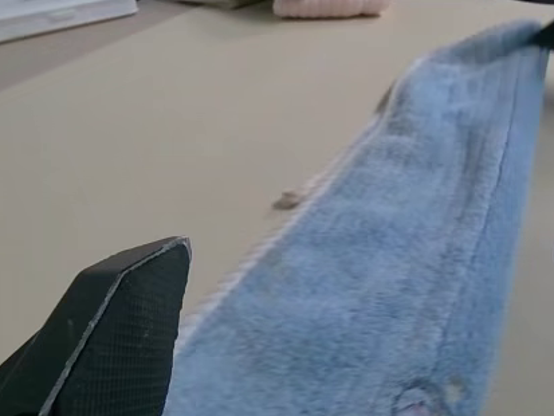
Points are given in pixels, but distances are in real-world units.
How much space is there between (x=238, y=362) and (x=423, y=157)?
172mm

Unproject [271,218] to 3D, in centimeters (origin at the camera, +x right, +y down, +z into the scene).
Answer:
(-0.2, 0.5, 27.5)

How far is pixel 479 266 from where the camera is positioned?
0.227 m

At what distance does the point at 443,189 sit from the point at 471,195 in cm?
1.5

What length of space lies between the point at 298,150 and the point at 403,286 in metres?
0.144

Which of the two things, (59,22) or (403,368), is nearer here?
(403,368)

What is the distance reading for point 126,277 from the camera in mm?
78

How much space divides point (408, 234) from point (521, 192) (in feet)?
0.266

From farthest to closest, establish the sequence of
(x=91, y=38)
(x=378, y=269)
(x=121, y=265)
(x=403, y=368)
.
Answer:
(x=91, y=38), (x=378, y=269), (x=403, y=368), (x=121, y=265)

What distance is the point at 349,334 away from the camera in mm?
194

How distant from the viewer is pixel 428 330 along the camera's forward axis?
0.194m

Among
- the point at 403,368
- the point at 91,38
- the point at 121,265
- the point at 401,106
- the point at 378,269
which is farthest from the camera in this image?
the point at 91,38

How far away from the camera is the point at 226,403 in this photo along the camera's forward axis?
174 millimetres

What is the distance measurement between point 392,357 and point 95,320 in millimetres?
136

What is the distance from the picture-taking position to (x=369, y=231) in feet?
0.814

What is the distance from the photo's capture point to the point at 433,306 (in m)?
0.205

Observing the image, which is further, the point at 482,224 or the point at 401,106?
the point at 401,106

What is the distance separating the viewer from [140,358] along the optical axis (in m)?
0.080

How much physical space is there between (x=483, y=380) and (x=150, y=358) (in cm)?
13.8

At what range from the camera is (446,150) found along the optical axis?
30.6cm

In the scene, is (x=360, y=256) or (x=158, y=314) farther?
(x=360, y=256)

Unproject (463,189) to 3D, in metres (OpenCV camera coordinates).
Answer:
(0.100, -0.010, 0.274)

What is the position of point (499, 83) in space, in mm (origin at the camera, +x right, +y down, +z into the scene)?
(166, -93, 378)
